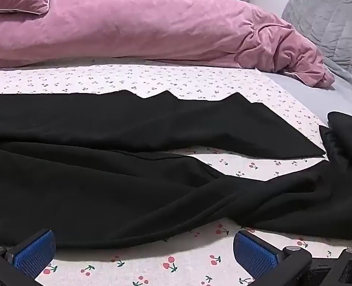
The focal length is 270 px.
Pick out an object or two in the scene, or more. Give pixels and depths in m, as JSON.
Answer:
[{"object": "pink duvet", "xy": [144, 28], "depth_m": 0.740}, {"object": "cherry-print sheet", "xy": [144, 269], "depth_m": 0.205}]

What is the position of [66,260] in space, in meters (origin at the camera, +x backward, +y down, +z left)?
(-0.198, 0.096, 0.089)

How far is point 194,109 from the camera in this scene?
458 mm

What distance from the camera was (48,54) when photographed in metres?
0.68

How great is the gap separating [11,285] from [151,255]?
17.3 centimetres

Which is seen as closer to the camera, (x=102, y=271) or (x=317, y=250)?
(x=102, y=271)

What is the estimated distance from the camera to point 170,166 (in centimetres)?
32.5

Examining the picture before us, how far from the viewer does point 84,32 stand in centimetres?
68.7

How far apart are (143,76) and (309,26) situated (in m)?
1.20

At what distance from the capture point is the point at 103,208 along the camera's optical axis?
0.26 meters

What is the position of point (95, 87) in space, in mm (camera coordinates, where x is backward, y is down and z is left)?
(-575, -122, 173)

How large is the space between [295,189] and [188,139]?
15.7 cm

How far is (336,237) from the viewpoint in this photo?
0.861 feet

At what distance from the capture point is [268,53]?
2.902 ft

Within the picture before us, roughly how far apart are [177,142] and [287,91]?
537mm

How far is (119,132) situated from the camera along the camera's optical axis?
1.175ft

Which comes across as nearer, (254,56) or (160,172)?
(160,172)

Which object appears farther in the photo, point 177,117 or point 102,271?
point 177,117
